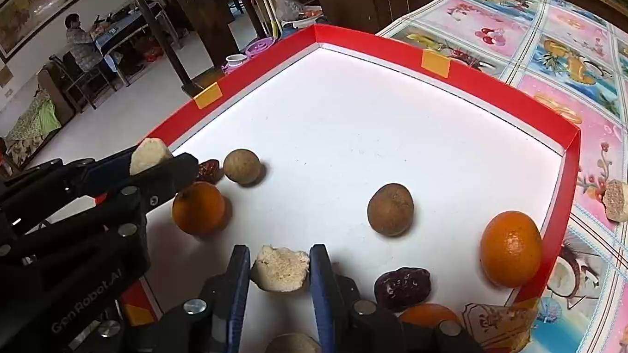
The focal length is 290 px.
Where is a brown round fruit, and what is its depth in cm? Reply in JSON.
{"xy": [392, 206], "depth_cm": 12.3}
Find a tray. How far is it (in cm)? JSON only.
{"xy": [340, 112], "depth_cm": 20.3}
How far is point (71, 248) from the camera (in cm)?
7.4
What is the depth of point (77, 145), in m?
2.469
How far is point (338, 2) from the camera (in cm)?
134.5
